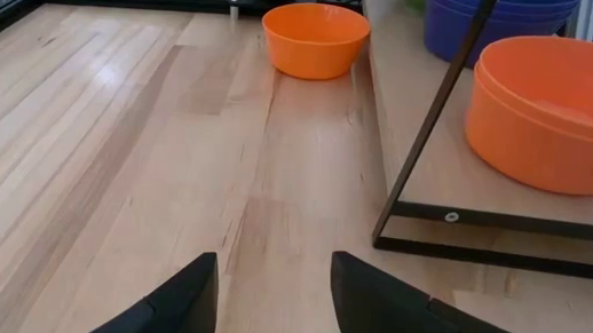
(1) Is the blue bowl seen at (448, 21) less than 50 cm from the gripper's fingertips?
Solution: yes
(2) Compared with the jaws, is the black bar seen at (582, 231) on the left or the right?
Solution: right
(3) i need the depth for the black bar seen at (582, 231)
Solution: 21.1 cm
(4) What's the left-right and up-down distance between where the gripper is pointing and the orange bowl seen at (317, 32)?
Solution: 7.9 cm to the right, then 10.3 cm up
(5) Is the orange bowl seen at (317, 32) still farther away than 63 cm along the line the tool tip is pointing?
Solution: no
